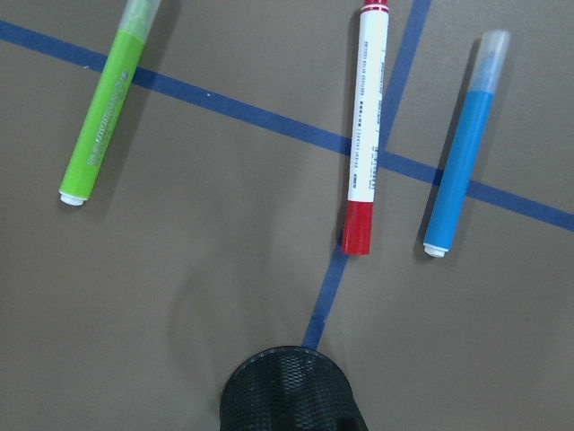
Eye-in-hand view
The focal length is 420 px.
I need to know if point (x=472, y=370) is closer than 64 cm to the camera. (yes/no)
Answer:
yes
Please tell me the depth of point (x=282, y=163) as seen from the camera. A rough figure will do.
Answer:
25 cm
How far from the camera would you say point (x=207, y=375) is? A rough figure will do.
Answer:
25 cm
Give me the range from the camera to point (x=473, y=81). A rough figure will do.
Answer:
24 cm
